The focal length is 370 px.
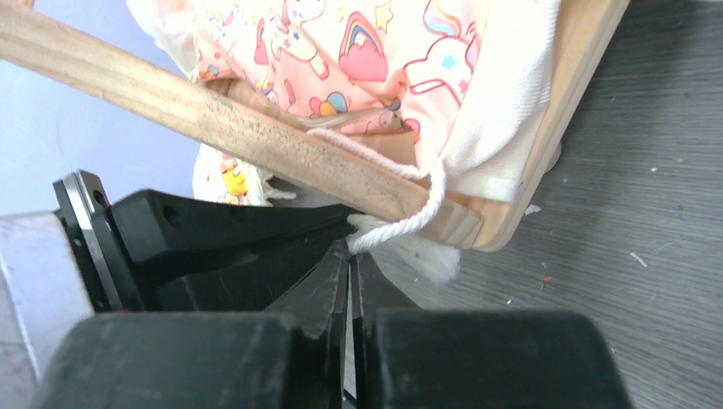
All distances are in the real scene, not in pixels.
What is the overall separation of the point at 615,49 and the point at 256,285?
255 millimetres

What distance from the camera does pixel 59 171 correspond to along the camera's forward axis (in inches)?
23.01

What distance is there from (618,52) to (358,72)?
6.84 inches

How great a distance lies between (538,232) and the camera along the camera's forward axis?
0.240 metres

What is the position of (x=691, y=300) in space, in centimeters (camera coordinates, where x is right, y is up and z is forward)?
(16.5, -4.5, 18.0)

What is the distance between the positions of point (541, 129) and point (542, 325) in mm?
141

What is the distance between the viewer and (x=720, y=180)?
7.16 inches

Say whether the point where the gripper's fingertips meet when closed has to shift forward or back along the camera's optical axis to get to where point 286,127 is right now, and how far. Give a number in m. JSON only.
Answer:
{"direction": "back", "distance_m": 0.033}

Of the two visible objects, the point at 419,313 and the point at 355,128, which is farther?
the point at 355,128

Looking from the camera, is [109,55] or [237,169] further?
[237,169]

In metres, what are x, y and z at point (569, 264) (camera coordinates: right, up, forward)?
(0.129, -0.034, 0.222)

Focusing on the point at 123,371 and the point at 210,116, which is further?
the point at 210,116

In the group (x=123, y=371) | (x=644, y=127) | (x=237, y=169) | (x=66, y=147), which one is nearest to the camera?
(x=123, y=371)

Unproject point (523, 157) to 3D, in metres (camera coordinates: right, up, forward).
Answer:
(0.068, 0.021, 0.150)

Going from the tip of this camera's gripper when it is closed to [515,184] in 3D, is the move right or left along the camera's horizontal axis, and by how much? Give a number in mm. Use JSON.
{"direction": "right", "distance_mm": 68}

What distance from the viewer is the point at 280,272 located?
0.481 ft

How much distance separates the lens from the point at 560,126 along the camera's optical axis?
158 mm

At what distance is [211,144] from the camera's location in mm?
117

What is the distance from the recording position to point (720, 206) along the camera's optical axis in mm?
180

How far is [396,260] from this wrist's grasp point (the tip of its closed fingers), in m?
0.176

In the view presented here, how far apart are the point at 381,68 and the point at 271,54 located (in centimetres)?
11.8

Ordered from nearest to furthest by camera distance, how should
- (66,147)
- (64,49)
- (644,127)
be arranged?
(64,49), (644,127), (66,147)

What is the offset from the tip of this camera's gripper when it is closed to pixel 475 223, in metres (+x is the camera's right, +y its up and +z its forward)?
(0.053, 0.012, 0.006)

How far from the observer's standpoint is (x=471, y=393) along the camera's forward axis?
0.030 m

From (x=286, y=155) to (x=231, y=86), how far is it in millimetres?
355

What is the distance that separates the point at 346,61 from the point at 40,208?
0.644 meters

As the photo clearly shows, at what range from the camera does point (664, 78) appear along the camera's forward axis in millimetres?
207
